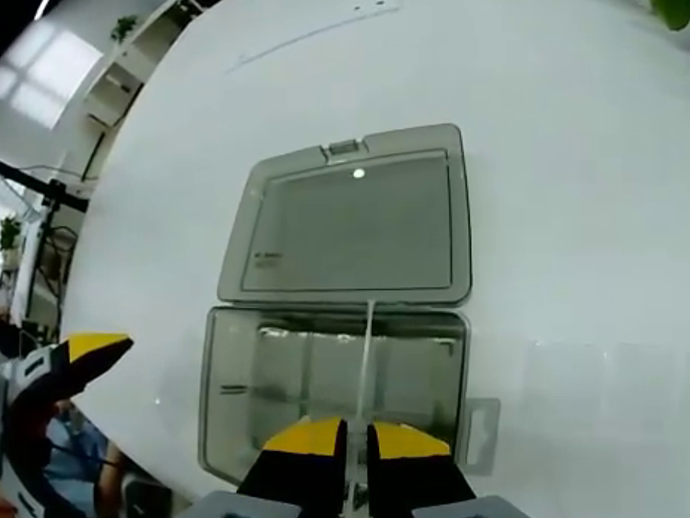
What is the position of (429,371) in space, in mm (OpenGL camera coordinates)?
(49, -65, -170)

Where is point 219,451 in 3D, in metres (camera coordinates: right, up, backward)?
(-0.088, -0.131, -0.175)

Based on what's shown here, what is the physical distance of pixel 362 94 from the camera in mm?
267

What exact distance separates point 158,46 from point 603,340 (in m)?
4.182

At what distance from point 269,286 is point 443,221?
0.383ft

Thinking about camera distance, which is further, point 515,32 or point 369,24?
point 369,24

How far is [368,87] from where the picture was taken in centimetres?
26.7

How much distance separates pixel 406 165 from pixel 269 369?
171mm

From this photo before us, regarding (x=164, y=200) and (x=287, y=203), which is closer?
(x=287, y=203)

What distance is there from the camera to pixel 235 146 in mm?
323

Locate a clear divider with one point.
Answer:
[368,362]

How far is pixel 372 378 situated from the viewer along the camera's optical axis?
18.3cm

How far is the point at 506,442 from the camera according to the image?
0.453 feet

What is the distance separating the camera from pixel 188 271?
0.962ft

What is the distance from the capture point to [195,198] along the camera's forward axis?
32.6 cm

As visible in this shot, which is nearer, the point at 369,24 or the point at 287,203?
the point at 287,203

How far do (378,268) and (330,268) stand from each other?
0.100 ft

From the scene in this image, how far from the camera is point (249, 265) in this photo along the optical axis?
217 mm
